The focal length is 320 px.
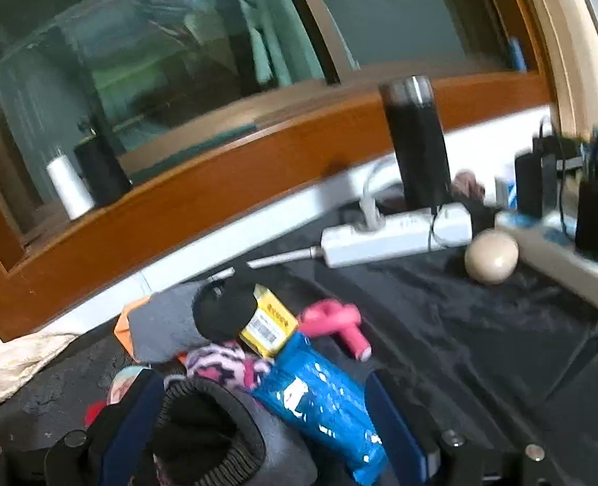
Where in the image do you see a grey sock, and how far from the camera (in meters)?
[229, 443], 0.116 meters

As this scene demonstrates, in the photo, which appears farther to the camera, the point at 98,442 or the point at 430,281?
the point at 430,281

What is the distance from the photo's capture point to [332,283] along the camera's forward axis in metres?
0.347

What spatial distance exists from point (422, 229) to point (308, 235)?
7.11 inches

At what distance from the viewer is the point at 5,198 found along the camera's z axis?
0.398m

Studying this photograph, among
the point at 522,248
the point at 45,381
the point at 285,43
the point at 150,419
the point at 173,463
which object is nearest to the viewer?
the point at 150,419

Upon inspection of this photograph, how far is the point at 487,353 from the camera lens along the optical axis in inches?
7.83

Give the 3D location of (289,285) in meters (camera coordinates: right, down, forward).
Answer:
(-0.011, 0.050, 0.368)

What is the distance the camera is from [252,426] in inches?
4.80

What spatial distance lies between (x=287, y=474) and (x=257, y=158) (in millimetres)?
426

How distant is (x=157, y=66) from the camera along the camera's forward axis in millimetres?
565

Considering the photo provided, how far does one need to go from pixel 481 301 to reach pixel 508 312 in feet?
0.096

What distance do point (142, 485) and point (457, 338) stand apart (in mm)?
275

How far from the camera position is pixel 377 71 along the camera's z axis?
596 millimetres

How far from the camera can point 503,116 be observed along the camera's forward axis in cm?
65.1

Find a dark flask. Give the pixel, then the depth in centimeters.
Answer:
[417, 138], 34.5 centimeters

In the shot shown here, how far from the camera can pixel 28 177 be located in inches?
17.53

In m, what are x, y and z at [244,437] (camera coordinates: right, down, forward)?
(-0.023, 0.084, 0.118)

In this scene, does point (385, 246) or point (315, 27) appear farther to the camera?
point (315, 27)
